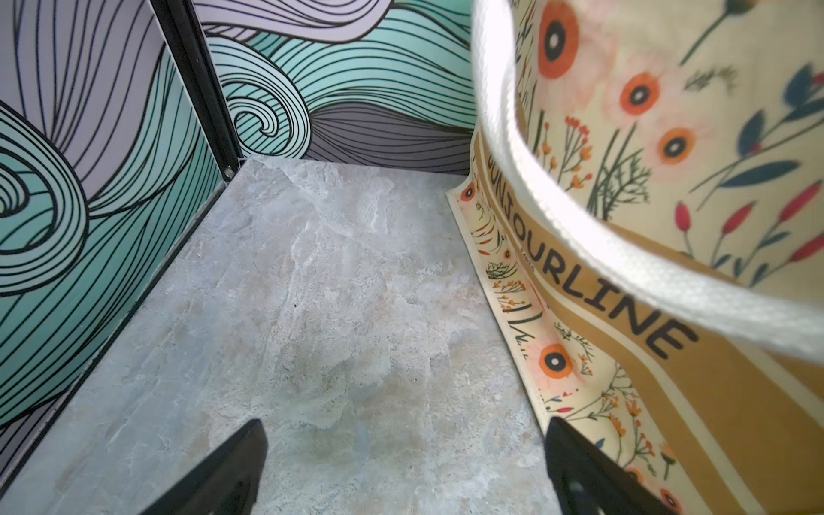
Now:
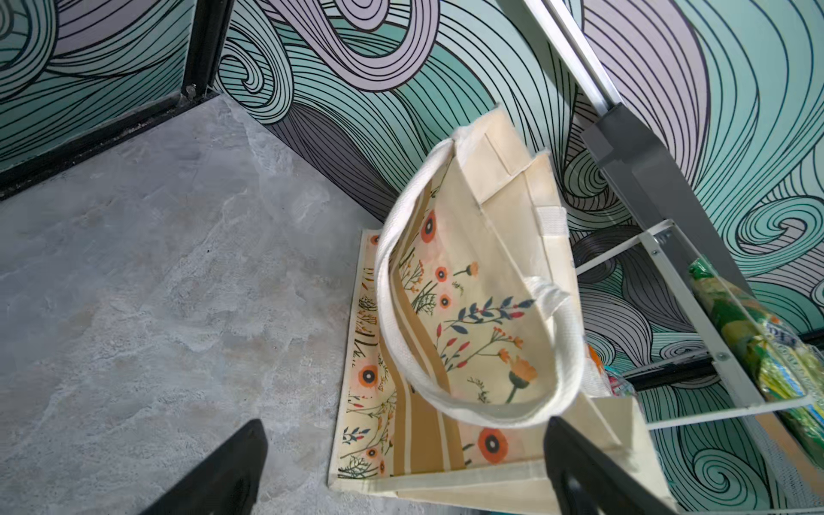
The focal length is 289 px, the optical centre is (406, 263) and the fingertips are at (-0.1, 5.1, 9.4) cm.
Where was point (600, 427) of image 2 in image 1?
out of view
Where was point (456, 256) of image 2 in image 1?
[668, 19]
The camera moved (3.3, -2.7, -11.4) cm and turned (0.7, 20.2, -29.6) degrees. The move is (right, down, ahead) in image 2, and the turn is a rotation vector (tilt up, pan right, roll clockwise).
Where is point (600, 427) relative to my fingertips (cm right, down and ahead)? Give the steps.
In image 1: out of view, so can't triangulate
Estimated depth ≈ 16.3 cm
Right of the camera ≈ 11.1 cm
Down from the camera ≈ 8.7 cm
Offset = (right, down, depth) - fingertips = (11.1, 8.7, 16.3) - (-0.1, 5.1, 9.4) = (11.2, 3.6, 6.9) cm
Would closing now pinch that exact spot? no
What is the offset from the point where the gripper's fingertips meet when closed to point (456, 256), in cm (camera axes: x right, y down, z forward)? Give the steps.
In image 1: (668, 19)
Lens distortion: small
Without the rotation = (668, 19) rotated by (-0.7, -20.2, 29.6) degrees = (583, 182)
Shift in x = 583 - 456 = 127 px
Pixels from centre = 583 - 406 = 177 px
Depth = (focal length × move right - pixels from centre × move ahead) / shift = (289 × 3.3 - 177 × (-11.4)) / 127 = (953.7 - (-2017.8)) / 127 = 2971.5 / 127 = 23.4 cm
Right of the camera = (x - centre x) × depth / focal length = (456 - 406) × 23.4 / 289 = 4.0 cm
Down from the camera = (y - centre y) × depth / focal length = (256 - 263) × 23.4 / 289 = -0.6 cm
Offset = (right, down, depth) - fingertips = (4.0, -0.6, 23.4) - (-0.1, 5.1, 9.4) = (4.1, -5.7, 14.0) cm
Would closing now pinch that exact spot? no
